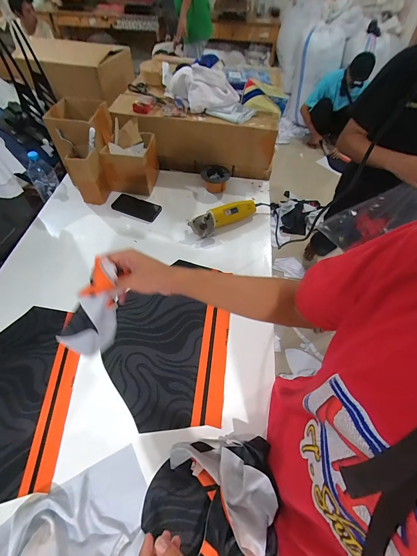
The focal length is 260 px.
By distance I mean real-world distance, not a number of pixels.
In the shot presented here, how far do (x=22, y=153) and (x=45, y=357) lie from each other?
0.914 m

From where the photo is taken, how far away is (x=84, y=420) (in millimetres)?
569

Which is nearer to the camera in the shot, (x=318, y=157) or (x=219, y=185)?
(x=219, y=185)

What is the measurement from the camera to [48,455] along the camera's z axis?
1.731ft

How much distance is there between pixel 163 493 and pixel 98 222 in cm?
77.0

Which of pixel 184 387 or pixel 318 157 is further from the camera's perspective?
pixel 318 157

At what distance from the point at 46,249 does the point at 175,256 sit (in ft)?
1.407

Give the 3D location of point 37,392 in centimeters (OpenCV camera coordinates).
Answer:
(-37.4, 25.0, 57.9)

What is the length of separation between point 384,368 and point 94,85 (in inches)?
63.15

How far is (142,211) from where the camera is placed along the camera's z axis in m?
0.925

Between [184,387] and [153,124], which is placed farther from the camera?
[153,124]

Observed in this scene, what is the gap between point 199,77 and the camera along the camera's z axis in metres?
0.953

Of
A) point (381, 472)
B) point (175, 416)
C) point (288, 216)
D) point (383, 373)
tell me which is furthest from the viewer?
point (288, 216)

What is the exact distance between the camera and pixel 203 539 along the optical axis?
449mm

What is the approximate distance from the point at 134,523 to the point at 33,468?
0.721 feet

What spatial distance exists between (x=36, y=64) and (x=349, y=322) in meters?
1.330

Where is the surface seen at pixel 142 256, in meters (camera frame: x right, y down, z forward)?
(-0.110, -0.035, 0.441)

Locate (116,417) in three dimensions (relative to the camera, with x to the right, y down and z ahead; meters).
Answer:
(-0.200, 0.301, 0.571)

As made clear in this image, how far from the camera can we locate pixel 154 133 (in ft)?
3.155

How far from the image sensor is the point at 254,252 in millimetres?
852

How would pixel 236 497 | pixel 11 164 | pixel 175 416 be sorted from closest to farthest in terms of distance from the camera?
pixel 236 497 → pixel 175 416 → pixel 11 164

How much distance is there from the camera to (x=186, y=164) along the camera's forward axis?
1033 mm

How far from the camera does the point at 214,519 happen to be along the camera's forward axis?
18.68 inches
